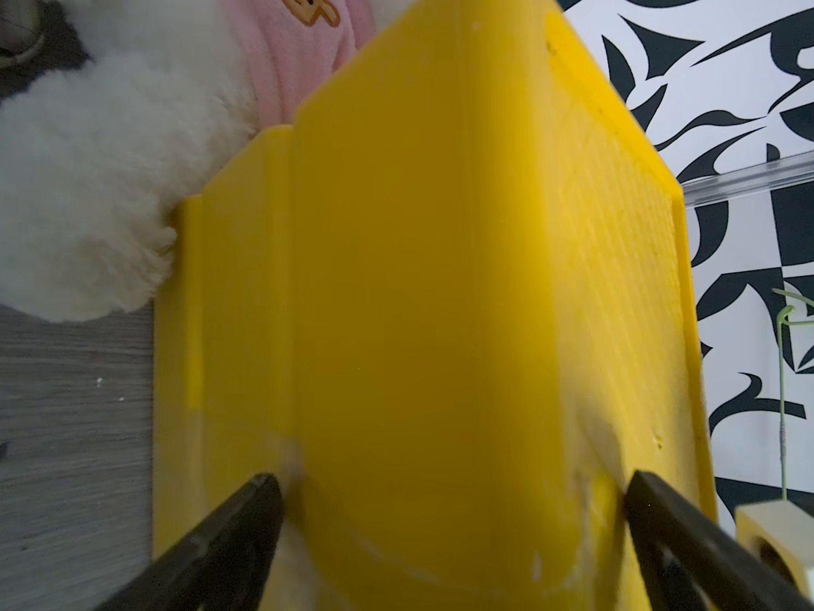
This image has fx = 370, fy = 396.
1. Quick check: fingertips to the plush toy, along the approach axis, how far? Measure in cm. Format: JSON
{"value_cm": 7}
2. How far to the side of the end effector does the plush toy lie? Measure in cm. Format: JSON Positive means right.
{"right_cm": -13}
